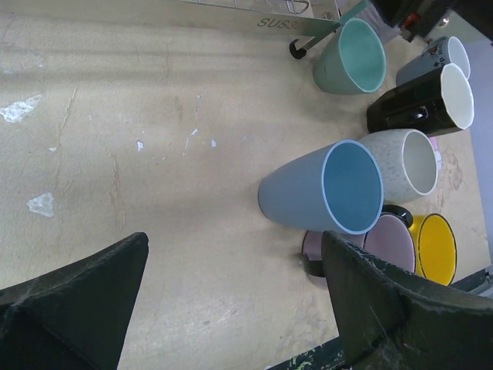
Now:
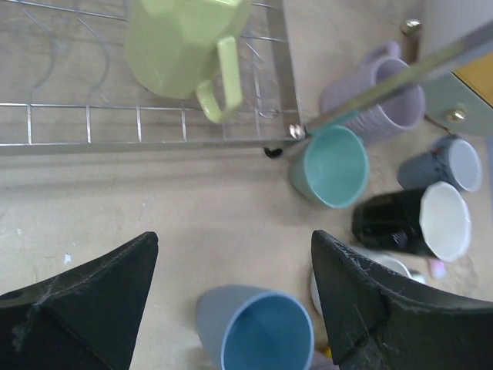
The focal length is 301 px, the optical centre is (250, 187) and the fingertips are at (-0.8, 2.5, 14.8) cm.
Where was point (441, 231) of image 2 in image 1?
[457, 104]
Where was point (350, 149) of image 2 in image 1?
[371, 42]
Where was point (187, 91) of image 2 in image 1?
out of view
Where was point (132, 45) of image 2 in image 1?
out of view
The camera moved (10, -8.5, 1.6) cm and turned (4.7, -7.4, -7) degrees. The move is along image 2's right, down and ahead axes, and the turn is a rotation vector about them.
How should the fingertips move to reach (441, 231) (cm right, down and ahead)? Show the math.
Same point in image 1: (457, 104)
Lens distortion: small
Without the rotation = (457, 104) rotated by (-4.7, 7.4, 7) degrees = (524, 153)
Parallax in x = 524 - 441 = 83 px
Pixels from centre = 524 - 250 = 274 px
Depth = (focal length * move right - pixels from centre * move ahead) / parallax = (301 * 10 - 274 * 1.6) / 83 = (3010 - 438.4) / 83 = 2571.6 / 83 = 31.0 cm
Right of the camera ≈ 19.9 cm
Down from the camera ≈ 4.6 cm
Offset = (right, down, depth) - fingertips = (19.9, 4.6, 31.0) - (-0.8, 2.5, 14.8) = (20.7, 2.1, 16.2) cm
Between the fingers? no
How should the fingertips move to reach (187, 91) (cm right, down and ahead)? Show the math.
Same point in image 1: out of view, so can't triangulate
Depth ≈ 25.1 cm
Right of the camera = (x - centre x) * depth / focal length = (187 - 250) * 25.1 / 301 = -5.3 cm
Down from the camera = (y - centre y) * depth / focal length = (91 - 187) * 25.1 / 301 = -8.0 cm
Offset = (right, down, depth) - fingertips = (-5.3, -8.0, 25.1) - (-0.8, 2.5, 14.8) = (-4.5, -10.5, 10.3) cm
Between the fingers? no
